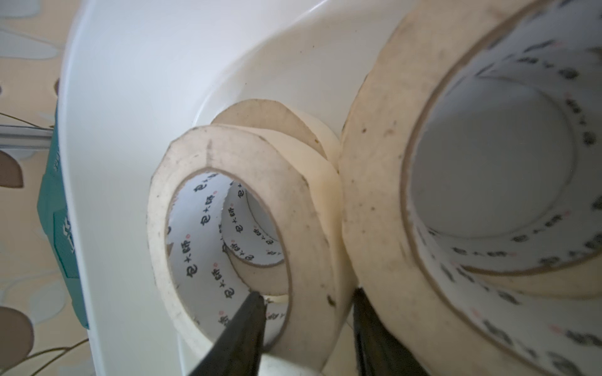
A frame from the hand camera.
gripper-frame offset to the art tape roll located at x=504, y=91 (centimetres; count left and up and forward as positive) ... -9.0, +8.0, +4.0
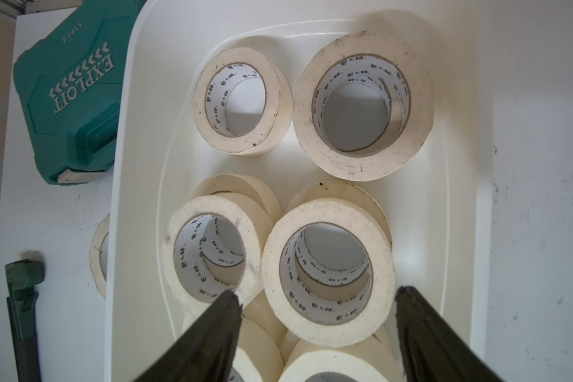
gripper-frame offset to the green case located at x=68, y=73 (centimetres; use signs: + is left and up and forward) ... +32.8, +6.5, +26.3
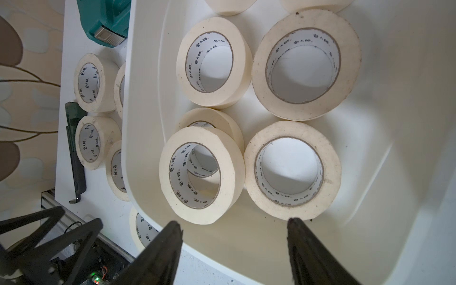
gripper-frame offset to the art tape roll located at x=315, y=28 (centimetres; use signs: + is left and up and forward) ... -9.3, +11.2, +14.7
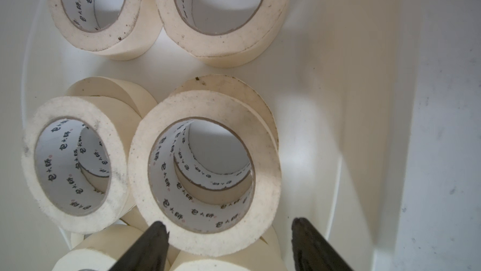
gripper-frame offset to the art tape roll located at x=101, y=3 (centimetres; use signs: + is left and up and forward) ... +14.1, +11.5, +17.7
